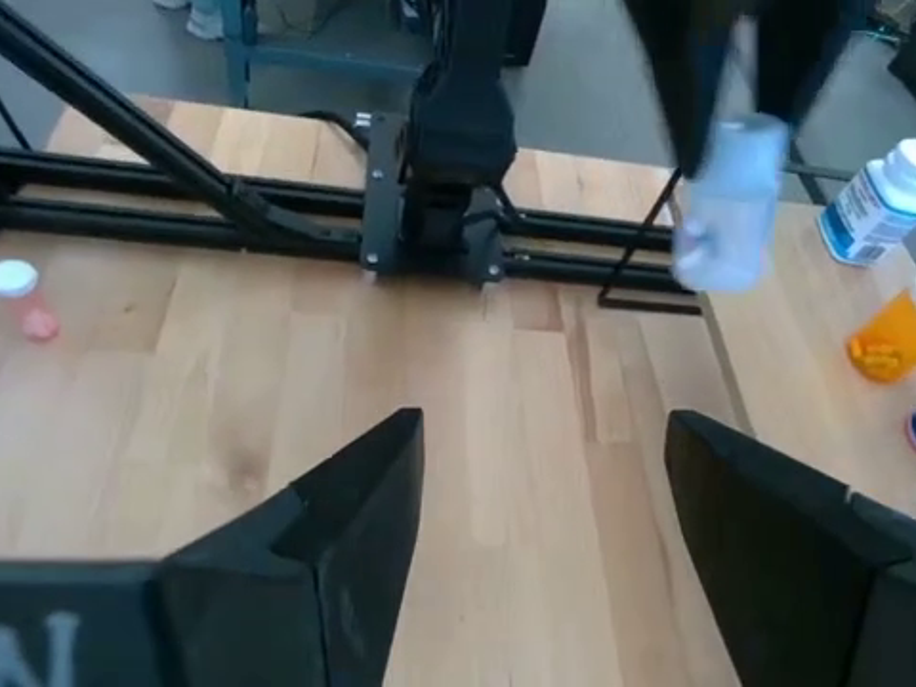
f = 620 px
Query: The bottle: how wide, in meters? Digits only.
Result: 0.031
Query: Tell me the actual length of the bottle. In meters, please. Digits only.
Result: 0.062
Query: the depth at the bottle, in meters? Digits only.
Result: 0.224
